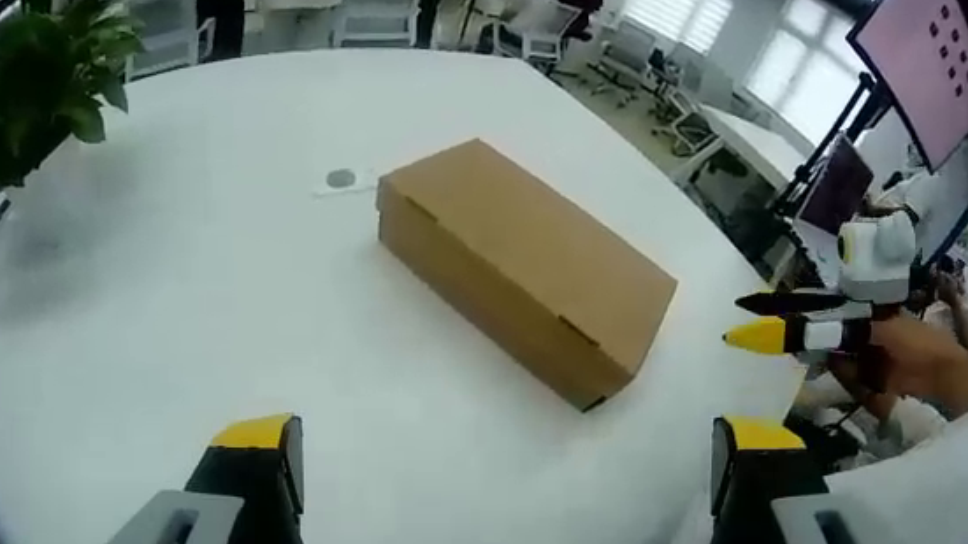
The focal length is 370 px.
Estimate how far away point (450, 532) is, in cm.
22.7
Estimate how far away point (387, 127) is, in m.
0.576
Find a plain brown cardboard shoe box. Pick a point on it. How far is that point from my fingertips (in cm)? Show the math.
Where the fingertips would meet: at (494, 399), depth ~ 12.4 cm
Plain brown cardboard shoe box: at (540, 276), depth ~ 31.4 cm
Forward = object depth - fingertip depth = 31.4 - 12.4 = 19.0 cm
Right of the fingertips ~ 3.5 cm
Down from the fingertips ~ -3.5 cm
Straight-line distance = sqrt(forward**2 + right**2 + down**2) = sqrt(19.0**2 + 3.5**2 + (-3.5)**2) = 19.6 cm
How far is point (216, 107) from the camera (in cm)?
48.4
